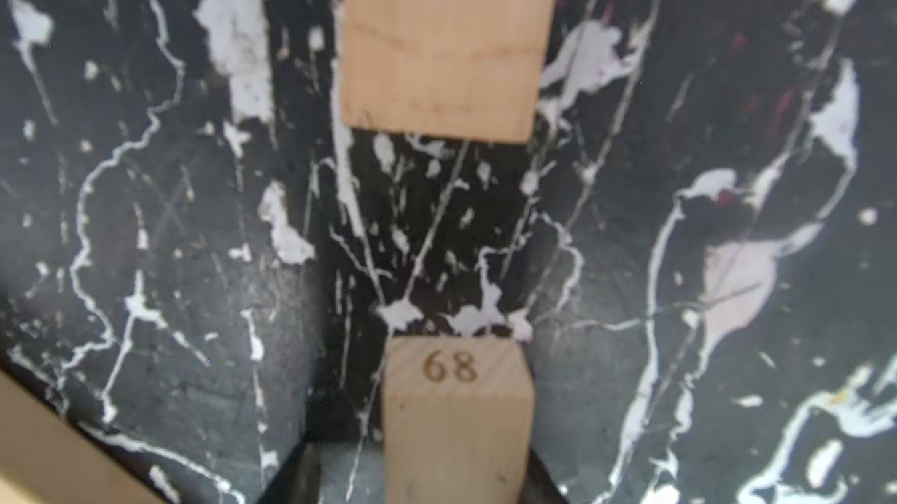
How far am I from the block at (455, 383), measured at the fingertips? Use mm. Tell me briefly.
About 33 mm from the block at (455, 383).
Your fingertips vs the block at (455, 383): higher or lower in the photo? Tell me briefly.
In the photo, the fingertips appear lower than the block at (455, 383).
